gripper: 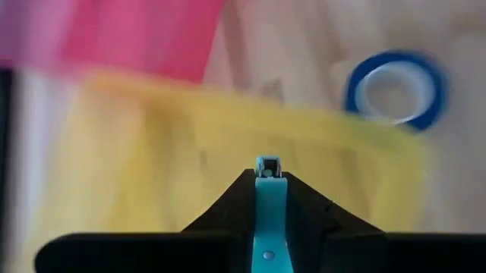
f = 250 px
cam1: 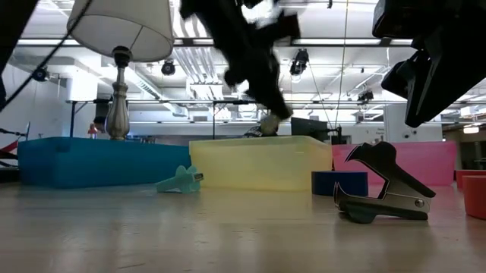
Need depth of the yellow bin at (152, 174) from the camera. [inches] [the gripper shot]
9.6 in
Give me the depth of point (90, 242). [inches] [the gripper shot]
1.4 in
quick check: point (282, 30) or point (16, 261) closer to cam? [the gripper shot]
point (282, 30)
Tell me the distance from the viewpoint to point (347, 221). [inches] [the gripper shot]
2.5 in
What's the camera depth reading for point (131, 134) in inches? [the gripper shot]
10.3 in
